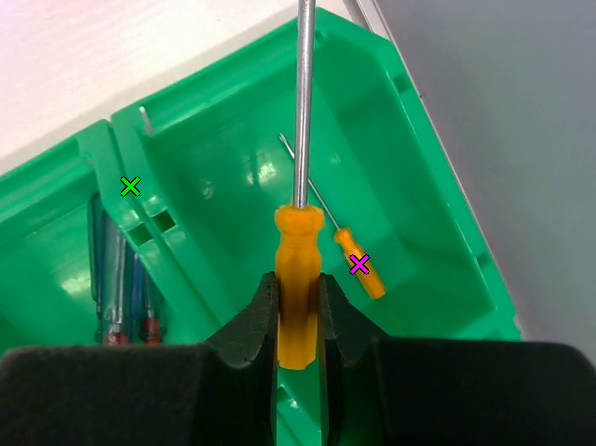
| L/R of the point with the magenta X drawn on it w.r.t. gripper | right |
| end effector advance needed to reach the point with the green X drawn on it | 2.2 centimeters |
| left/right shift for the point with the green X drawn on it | left by 6.3 centimeters |
